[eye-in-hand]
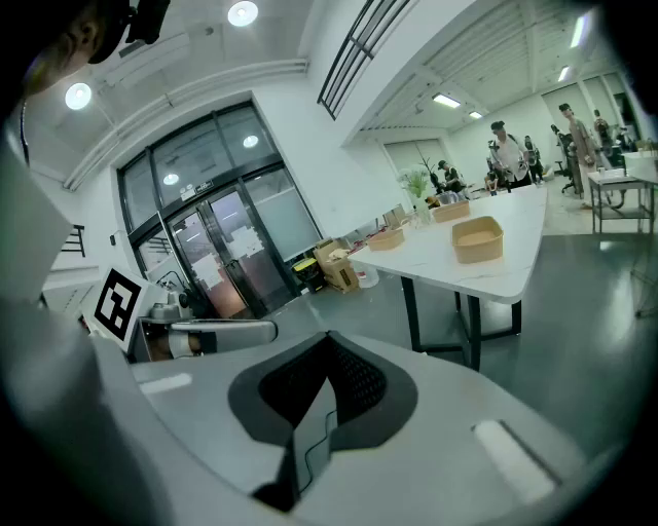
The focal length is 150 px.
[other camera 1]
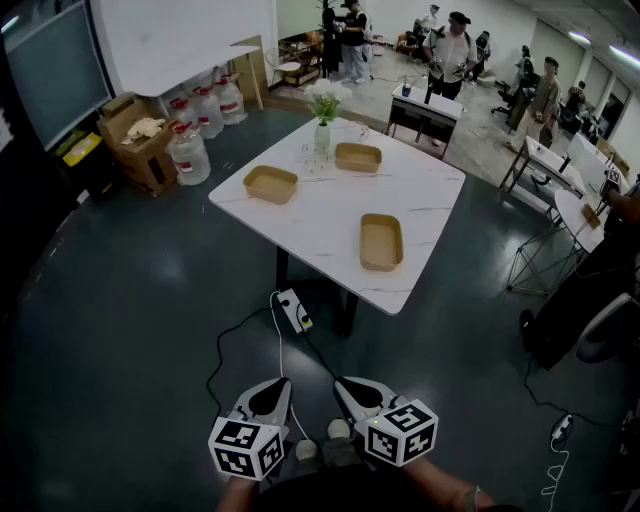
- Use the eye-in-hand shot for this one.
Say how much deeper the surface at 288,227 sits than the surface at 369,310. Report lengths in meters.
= 1.37
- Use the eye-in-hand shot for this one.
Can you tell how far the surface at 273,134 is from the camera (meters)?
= 2.54
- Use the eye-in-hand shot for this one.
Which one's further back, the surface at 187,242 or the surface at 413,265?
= surface at 187,242
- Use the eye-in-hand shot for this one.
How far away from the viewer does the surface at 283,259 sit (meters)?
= 2.95
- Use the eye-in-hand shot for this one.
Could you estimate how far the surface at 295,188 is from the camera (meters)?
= 2.97
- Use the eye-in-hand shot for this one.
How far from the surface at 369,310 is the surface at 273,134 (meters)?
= 3.57
